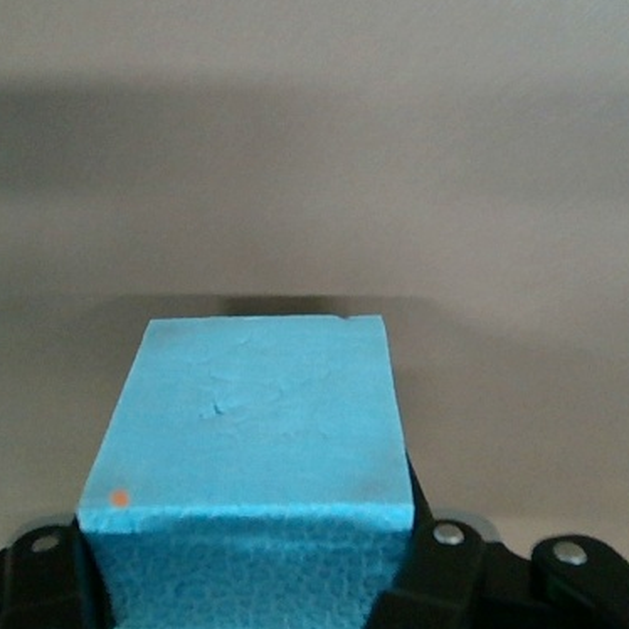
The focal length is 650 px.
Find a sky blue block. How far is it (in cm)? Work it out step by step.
Location: (246, 503)
Opposite edges: (89, 475), (407, 475)
Apparent span = 407 - 89 = 318 px
True span ≈ 5.6 cm
Distance = focal length * true span / apparent span = 650 * 5.6 / 318 = 11.4 cm
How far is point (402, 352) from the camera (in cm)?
19.6
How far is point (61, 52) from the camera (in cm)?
17.5
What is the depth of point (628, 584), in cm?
9.8
